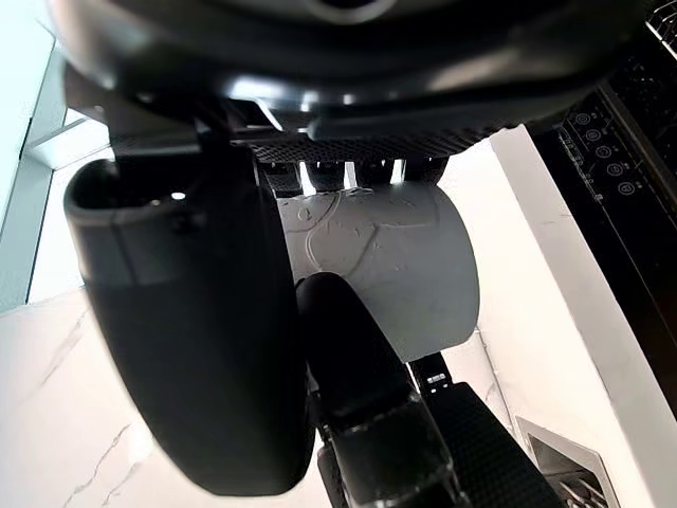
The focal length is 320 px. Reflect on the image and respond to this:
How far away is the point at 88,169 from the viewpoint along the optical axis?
48 mm

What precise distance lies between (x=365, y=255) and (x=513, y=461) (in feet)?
0.238

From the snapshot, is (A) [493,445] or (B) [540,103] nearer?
(B) [540,103]

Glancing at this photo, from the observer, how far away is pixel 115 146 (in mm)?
49

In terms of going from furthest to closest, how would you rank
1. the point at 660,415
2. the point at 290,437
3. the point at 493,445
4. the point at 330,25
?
the point at 660,415 > the point at 493,445 > the point at 290,437 > the point at 330,25

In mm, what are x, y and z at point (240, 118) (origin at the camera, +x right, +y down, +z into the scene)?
(-20, -27, 61)

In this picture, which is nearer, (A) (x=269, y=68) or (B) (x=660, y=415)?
(A) (x=269, y=68)

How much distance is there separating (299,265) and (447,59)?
2.78 inches

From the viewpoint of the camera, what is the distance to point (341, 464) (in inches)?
2.72

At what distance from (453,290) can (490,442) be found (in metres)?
0.049

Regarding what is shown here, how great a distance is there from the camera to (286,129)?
2.61 inches

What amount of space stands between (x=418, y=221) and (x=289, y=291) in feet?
0.189

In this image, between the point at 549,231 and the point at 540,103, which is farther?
the point at 549,231

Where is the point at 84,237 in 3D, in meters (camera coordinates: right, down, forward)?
(-0.036, -0.003, 0.043)

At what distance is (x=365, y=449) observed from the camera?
6.7 centimetres

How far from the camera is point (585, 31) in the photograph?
0.148 ft

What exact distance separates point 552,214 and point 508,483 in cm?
31.2

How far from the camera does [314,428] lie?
8.2 centimetres

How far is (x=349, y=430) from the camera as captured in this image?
0.226 feet

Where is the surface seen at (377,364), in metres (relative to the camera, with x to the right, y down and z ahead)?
(0.008, 0.026, 0.077)

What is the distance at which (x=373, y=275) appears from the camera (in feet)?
0.341

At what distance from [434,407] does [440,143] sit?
0.105 meters

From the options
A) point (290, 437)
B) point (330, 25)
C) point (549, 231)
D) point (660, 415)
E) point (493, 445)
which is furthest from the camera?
point (549, 231)
